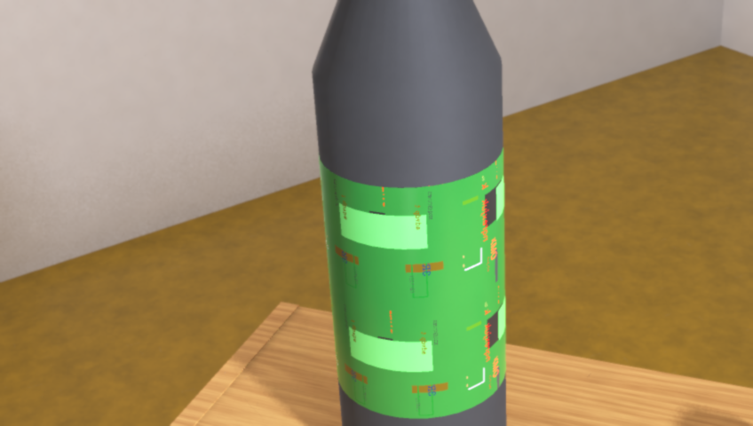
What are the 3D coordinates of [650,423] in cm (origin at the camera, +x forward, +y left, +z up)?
(60.2, -12.8, -9.8)

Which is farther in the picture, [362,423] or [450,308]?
[362,423]

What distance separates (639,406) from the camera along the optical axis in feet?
2.018

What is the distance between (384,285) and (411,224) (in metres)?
0.031

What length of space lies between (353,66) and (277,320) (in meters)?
0.245

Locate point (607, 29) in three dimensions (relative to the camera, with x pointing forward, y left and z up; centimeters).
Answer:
(457.2, -82.0, 65.0)

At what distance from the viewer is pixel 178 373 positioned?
3172 millimetres

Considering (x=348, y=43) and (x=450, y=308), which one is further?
(x=450, y=308)

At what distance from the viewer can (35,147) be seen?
353.4cm

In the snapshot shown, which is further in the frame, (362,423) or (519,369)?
(519,369)

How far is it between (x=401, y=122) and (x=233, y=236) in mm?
3329

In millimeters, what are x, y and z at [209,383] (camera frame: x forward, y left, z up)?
(651, 84, -86)

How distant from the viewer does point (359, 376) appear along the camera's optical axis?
55.4 centimetres

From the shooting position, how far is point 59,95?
351.8 centimetres

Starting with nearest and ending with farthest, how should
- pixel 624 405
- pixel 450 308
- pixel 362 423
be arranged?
pixel 450 308, pixel 362 423, pixel 624 405

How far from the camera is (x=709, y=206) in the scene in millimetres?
3784

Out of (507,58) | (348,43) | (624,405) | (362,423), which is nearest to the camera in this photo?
(348,43)

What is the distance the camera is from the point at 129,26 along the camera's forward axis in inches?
140.00

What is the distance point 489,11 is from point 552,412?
3.719 metres

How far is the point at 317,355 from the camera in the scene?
66.9cm

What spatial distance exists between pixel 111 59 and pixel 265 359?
9.890 feet

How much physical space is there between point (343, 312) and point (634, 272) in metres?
3.018

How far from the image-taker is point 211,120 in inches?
150.04
